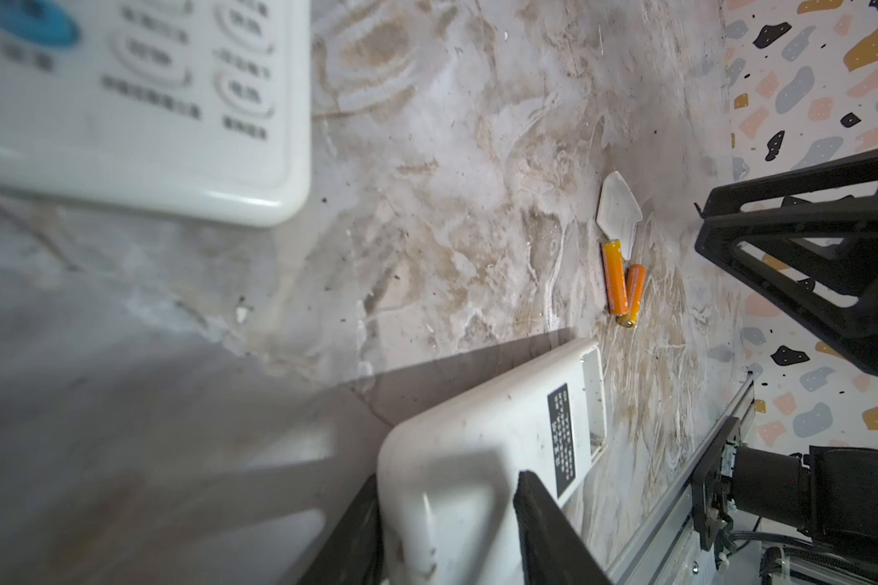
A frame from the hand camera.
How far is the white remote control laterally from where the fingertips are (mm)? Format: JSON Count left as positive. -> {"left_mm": 46}
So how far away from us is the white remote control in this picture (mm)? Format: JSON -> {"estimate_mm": 51}
